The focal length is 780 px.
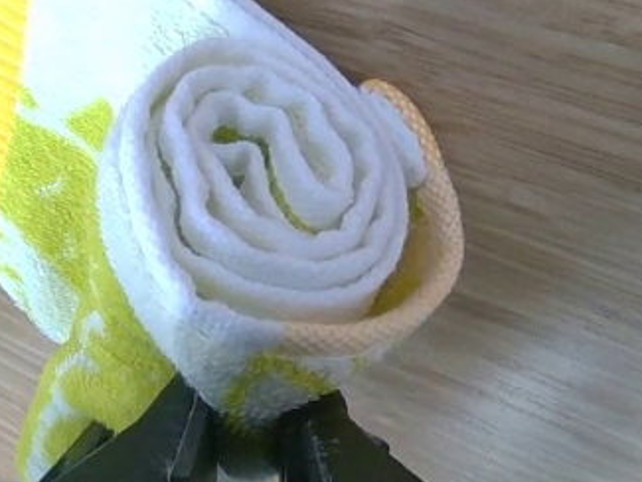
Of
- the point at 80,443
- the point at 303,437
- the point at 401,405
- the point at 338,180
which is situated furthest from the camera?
the point at 401,405

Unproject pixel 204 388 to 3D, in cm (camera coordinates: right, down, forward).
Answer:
(-1.7, 2.1, 11.0)

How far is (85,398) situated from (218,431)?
0.047 meters

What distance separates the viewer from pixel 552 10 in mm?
116

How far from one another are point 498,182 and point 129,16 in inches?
2.89

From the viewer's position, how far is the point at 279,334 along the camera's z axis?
10.6 centimetres

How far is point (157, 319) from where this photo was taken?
0.109 metres

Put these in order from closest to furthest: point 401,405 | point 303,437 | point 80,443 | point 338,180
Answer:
point 303,437, point 338,180, point 80,443, point 401,405

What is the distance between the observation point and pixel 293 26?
138 millimetres

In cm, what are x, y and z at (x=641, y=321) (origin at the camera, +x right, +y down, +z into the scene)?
(5.6, 1.4, 14.0)

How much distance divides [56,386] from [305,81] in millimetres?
88

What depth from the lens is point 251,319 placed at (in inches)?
4.16

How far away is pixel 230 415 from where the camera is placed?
119mm

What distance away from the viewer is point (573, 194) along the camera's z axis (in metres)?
0.132

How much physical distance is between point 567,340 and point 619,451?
0.030m

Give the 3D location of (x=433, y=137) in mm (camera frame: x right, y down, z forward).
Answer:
(19, -18, 137)

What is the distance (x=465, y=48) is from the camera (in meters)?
0.125

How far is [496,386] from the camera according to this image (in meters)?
0.166

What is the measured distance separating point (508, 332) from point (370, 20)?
0.067 meters

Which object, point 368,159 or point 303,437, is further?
point 368,159

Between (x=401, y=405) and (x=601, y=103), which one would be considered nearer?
(x=601, y=103)

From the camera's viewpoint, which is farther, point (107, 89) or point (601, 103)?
point (107, 89)

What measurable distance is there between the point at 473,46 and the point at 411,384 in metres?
0.083
